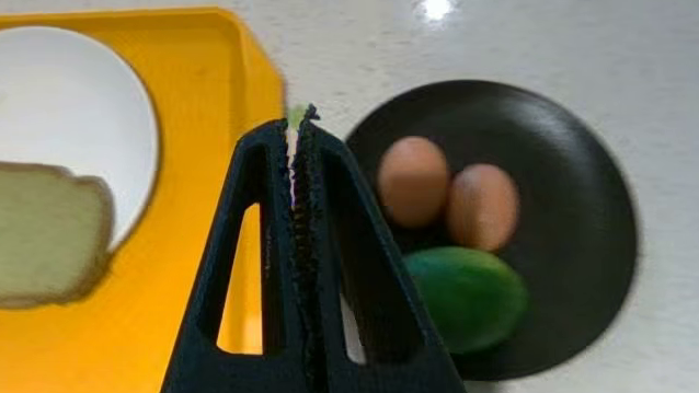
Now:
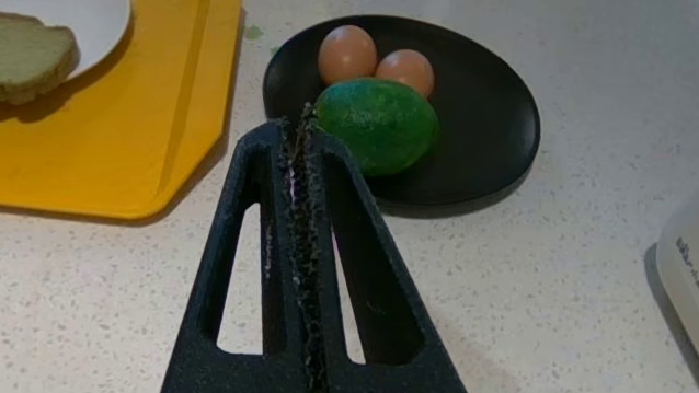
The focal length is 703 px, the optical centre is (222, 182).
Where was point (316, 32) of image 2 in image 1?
[375, 128]
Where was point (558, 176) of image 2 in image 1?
[659, 291]
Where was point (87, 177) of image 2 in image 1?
[153, 367]
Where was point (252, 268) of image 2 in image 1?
out of view
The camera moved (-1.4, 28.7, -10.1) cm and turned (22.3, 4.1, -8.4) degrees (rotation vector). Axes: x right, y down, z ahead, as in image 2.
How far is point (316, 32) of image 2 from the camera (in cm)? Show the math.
Same point in image 1: (375, 128)
Lens distortion: small
Without the rotation = (375, 128) rotated by (-22.3, -4.1, 8.4) degrees = (315, 428)
Parallax in y = 428 - 32 = 396 px
Pixels from centre = 428 - 182 = 246 px
Depth = (focal length * move down - pixels from centre * move ahead) / parallax = (703 * 28.7 - 246 * (-10.1)) / 396 = (20176.1 - (-2484.6)) / 396 = 22660.7 / 396 = 57.2 cm
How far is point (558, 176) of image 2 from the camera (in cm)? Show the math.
Same point in image 1: (659, 291)
Lens distortion: small
Without the rotation = (659, 291) rotated by (-22.3, -4.1, 8.4) degrees = (614, 665)
Parallax in y = 665 - 176 = 489 px
Pixels from centre = 665 - 182 = 483 px
Depth = (focal length * move down - pixels from centre * move ahead) / parallax = (703 * 28.7 - 483 * (-10.1)) / 489 = (20176.1 - (-4878.3)) / 489 = 25054.4 / 489 = 51.2 cm
